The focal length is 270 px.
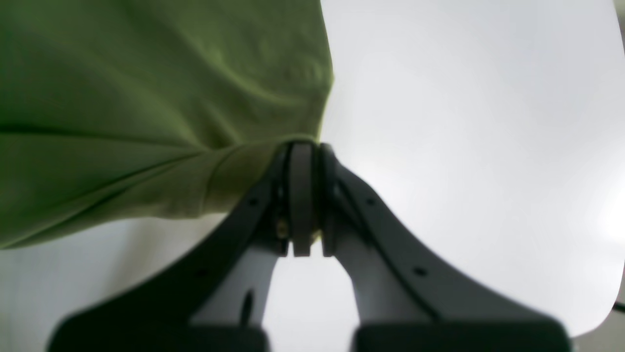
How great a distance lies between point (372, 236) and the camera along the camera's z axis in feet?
0.226

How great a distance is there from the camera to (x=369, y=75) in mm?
239

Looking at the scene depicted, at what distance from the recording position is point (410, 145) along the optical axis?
0.252 m

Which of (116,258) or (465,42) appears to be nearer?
(116,258)

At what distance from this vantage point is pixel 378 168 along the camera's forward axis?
24.6 centimetres

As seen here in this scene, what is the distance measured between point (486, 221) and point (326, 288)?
7.16 inches

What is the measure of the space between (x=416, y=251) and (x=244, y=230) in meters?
0.044

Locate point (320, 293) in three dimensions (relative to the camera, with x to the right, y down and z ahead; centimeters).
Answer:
(0.6, 10.5, 24.1)

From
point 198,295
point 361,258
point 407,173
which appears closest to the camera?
point 198,295

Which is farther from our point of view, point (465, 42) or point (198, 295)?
point (465, 42)

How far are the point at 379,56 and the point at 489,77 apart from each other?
0.398 ft

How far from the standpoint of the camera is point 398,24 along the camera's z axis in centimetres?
24.2

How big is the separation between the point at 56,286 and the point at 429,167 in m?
0.308

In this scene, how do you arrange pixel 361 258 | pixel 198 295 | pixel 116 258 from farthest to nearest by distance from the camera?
pixel 116 258, pixel 361 258, pixel 198 295

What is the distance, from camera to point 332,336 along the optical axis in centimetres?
24.7

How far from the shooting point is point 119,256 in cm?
18.5

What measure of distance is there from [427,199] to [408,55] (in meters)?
0.136

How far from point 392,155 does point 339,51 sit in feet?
0.342

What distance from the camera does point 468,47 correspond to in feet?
0.856

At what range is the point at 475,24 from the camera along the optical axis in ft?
0.856

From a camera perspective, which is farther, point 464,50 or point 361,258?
point 464,50

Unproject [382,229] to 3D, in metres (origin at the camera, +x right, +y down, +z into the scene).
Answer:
(0.018, 0.014, 0.071)

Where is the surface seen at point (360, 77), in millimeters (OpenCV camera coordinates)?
(41, -87, 237)
